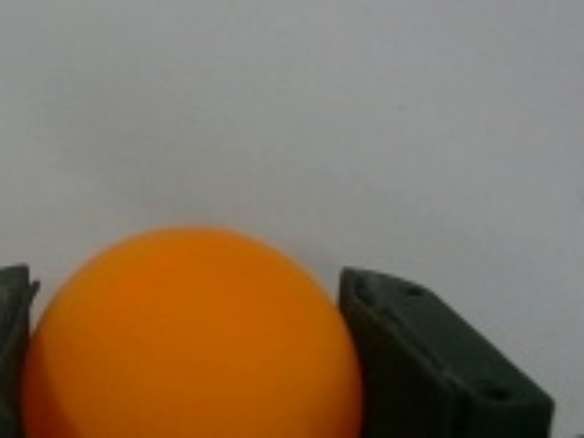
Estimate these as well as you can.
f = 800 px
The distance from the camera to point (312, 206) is 13.3 cm.
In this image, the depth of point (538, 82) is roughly 15.6 cm.
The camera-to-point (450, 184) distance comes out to 14.2 cm.
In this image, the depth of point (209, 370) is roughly 7.0 cm.
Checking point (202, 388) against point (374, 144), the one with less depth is point (202, 388).
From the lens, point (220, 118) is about 13.6 cm away.
